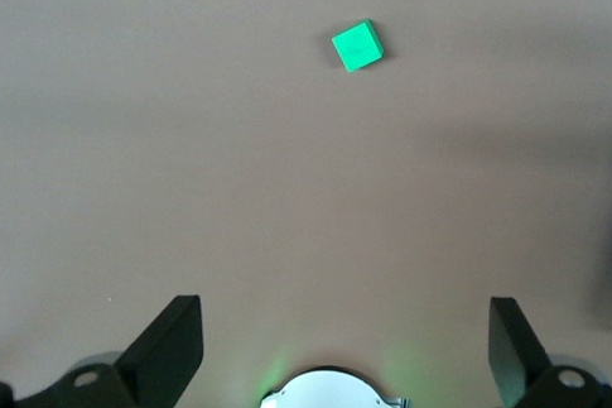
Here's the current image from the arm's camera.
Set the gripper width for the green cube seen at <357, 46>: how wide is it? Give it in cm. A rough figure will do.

4cm

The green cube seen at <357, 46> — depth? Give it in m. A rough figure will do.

0.44m

